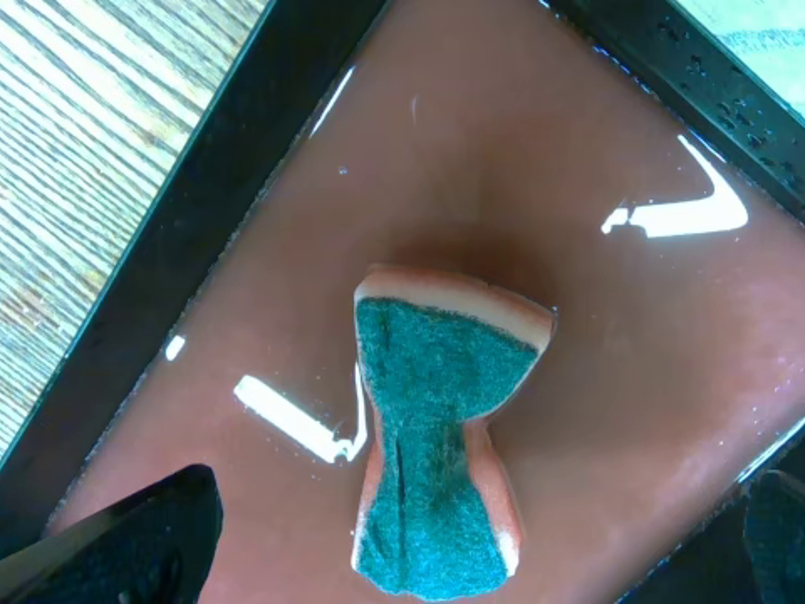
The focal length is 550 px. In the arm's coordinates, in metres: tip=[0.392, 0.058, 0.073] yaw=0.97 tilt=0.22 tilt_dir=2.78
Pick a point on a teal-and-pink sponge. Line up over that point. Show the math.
Teal-and-pink sponge: at (435, 438)
Where the gripper would land: (491, 387)
Offset right in the image ≈ -0.016 m
Offset up in the image ≈ -0.016 m
Image right, in the arm's axes = (cos(yaw), sin(yaw)) = (cos(0.97), sin(0.97)) = (0.565, 0.825)
Image up, in the arm's axes = (-sin(yaw), cos(yaw)) = (-0.825, 0.565)
Move = offset right × image right + offset up × image up = -0.016 × (0.565, 0.825) + (-0.016) × (-0.825, 0.565) = (0.004, -0.022) m
Target = tip + move = (0.392, 0.058) + (0.004, -0.022) = (0.396, 0.036) m
Length of the move = √(0.004² + (-0.022)²) = 0.022 m
Lined up before the move (within 0.02 m)? 0.022 ≥ 0.02, so no
